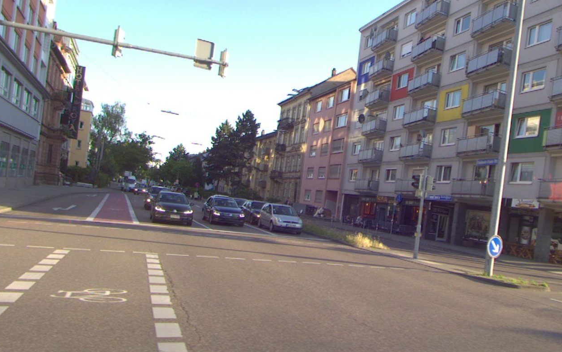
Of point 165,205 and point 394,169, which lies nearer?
point 165,205

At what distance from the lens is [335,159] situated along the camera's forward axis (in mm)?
51524

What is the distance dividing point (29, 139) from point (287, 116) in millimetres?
38929

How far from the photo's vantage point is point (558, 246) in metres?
26.2

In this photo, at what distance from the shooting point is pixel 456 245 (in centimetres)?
3113

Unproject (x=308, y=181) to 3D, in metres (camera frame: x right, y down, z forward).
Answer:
(3.83, 0.78, 59.27)

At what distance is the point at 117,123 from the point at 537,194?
220 ft

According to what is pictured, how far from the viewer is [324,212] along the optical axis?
171 ft

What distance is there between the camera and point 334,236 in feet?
73.4

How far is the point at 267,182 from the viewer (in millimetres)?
76663

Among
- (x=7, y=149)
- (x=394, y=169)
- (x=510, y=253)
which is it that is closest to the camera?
(x=510, y=253)

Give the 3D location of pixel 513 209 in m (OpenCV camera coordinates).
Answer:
(16.41, 2.22, 29.79)

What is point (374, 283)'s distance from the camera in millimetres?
9464

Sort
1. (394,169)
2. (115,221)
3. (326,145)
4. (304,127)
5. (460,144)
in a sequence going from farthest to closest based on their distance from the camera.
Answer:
(304,127), (326,145), (394,169), (460,144), (115,221)

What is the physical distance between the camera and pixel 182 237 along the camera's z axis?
15.7 meters

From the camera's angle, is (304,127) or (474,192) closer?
(474,192)

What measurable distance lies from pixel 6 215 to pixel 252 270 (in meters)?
13.5

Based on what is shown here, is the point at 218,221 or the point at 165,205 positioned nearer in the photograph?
the point at 165,205

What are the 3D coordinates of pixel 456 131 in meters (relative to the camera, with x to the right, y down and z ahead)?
(13.22, -3.22, 32.62)

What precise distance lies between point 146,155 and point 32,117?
4390cm

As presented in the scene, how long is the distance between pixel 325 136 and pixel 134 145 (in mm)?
38167

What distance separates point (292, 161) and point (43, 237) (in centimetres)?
5507

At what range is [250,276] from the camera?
874cm
